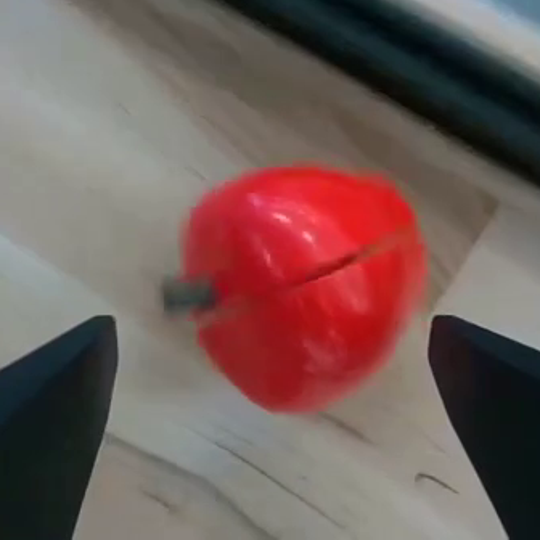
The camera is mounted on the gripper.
fingertips → the dark rail at (482, 114) = 9.2 cm
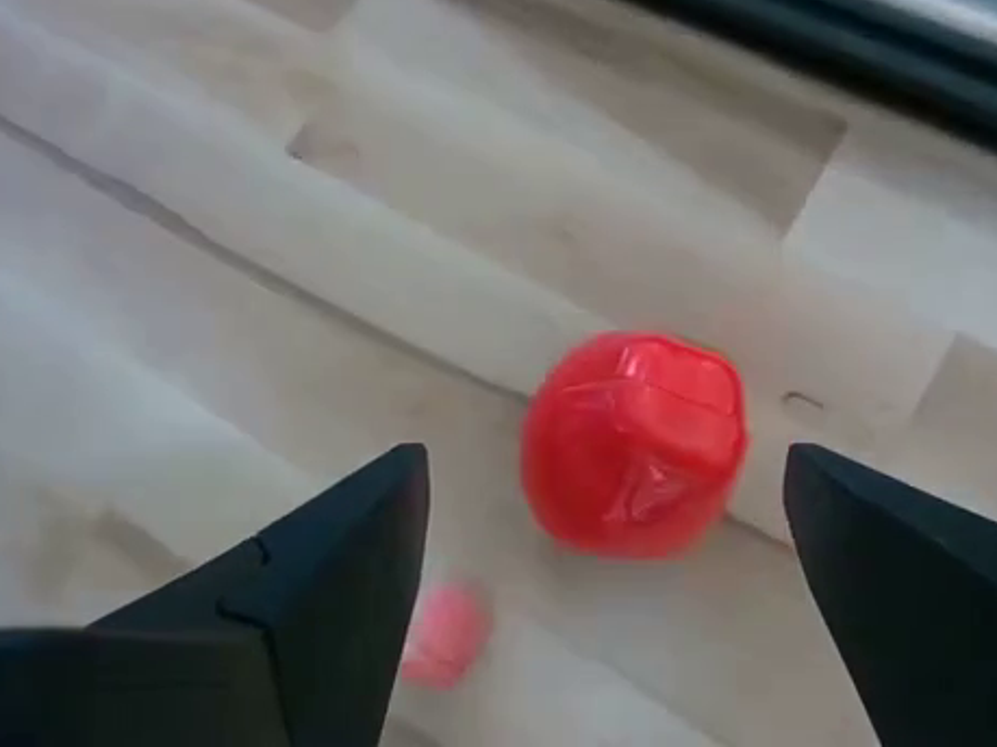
fingertips → the glossy red toy fruit = 5.1 cm
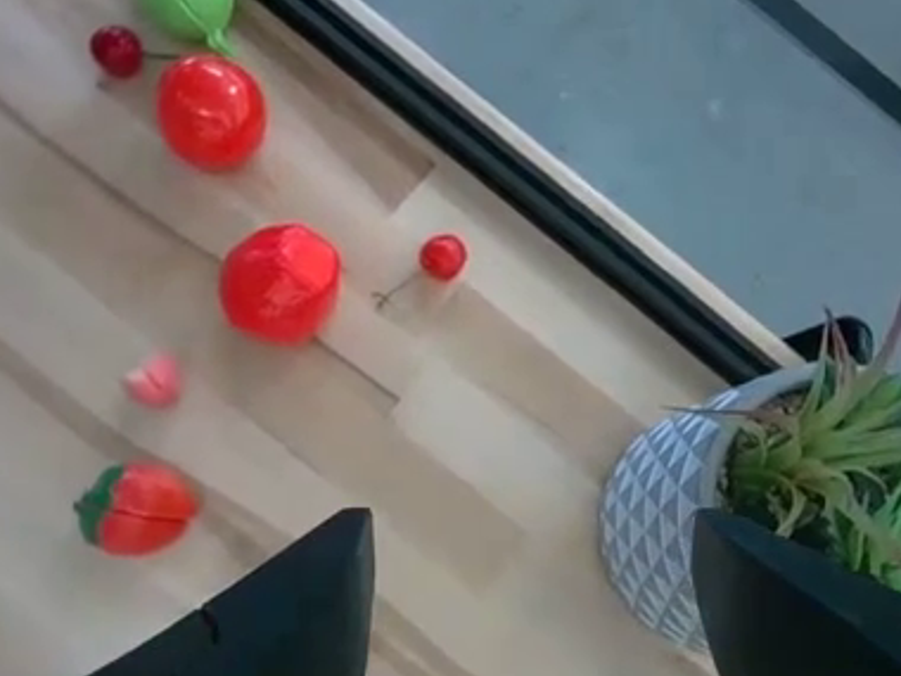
fingertips → the potted plant at (840, 499) = 19.3 cm
